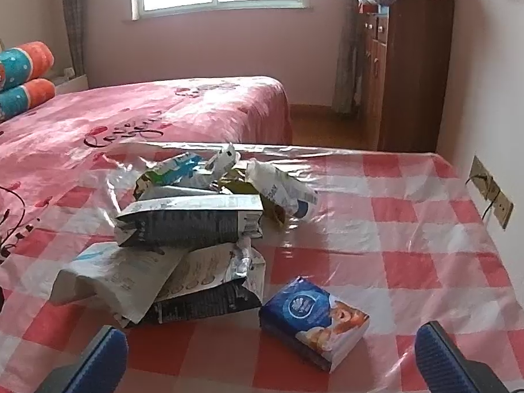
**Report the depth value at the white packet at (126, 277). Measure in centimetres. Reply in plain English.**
25.9 cm, roughly.

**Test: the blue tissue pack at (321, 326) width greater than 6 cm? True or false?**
true

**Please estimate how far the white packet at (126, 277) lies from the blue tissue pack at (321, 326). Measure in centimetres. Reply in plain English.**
Roughly 15.5 cm.

